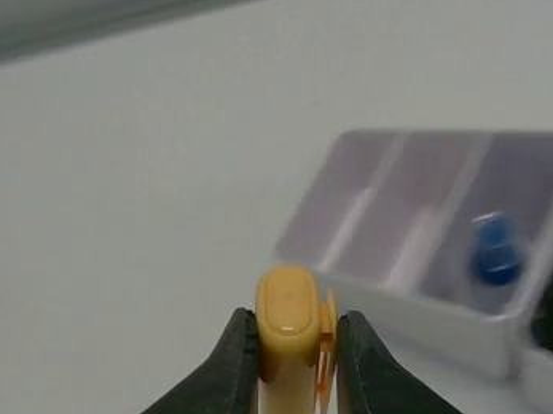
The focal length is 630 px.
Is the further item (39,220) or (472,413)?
(39,220)

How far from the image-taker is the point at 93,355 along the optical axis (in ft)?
1.477

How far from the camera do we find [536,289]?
242 millimetres

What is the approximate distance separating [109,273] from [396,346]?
0.226 m

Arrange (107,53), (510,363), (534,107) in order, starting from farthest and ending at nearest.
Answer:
(107,53) → (534,107) → (510,363)

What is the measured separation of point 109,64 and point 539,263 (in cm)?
45.8

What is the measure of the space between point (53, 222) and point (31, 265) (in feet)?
0.128

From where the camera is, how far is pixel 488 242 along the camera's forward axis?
261 millimetres

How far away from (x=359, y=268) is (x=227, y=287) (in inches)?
5.04

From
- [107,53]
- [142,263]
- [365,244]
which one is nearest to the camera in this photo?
[365,244]

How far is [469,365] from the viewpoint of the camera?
1.152 ft

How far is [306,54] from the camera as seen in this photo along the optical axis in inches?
20.34

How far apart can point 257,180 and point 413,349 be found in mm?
174

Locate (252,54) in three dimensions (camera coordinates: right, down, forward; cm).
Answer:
(-2.0, -12.8, 53.6)

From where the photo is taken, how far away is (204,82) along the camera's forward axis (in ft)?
1.769

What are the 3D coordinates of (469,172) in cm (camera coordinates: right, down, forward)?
(9.3, -1.7, 30.0)

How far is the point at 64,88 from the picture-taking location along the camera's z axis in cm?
59.5

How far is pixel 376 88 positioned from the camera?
0.478 metres

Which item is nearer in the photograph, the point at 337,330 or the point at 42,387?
the point at 337,330

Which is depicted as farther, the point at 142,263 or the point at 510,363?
the point at 142,263

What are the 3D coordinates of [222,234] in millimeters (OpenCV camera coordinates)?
(-39, 21, 462)

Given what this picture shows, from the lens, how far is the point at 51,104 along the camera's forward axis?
1.940ft

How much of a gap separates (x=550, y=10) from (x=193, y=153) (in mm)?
293
